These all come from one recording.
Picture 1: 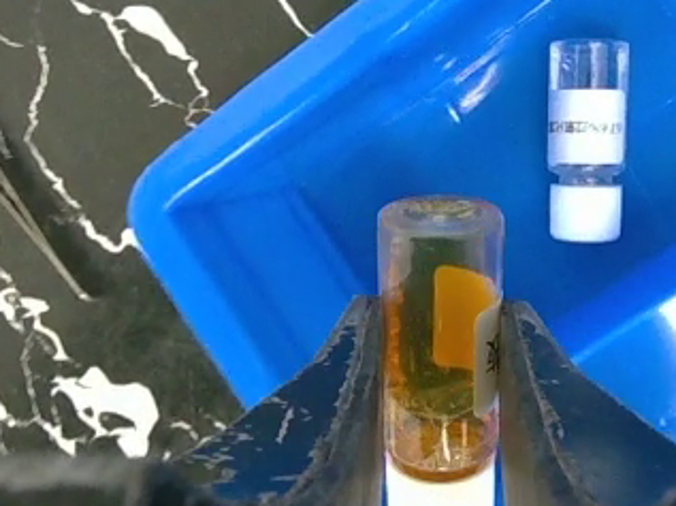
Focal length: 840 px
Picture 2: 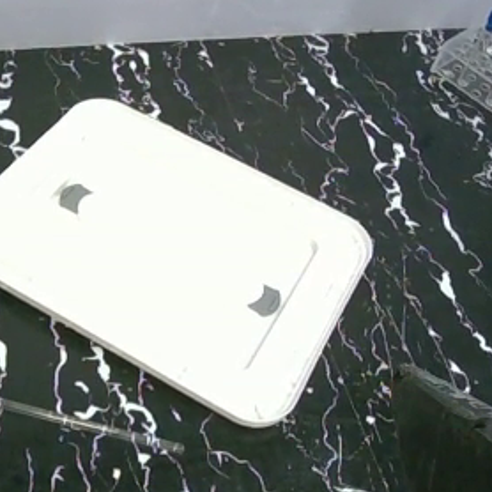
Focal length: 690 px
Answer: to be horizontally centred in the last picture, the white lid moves right.
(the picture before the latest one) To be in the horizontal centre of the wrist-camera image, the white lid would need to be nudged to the left.
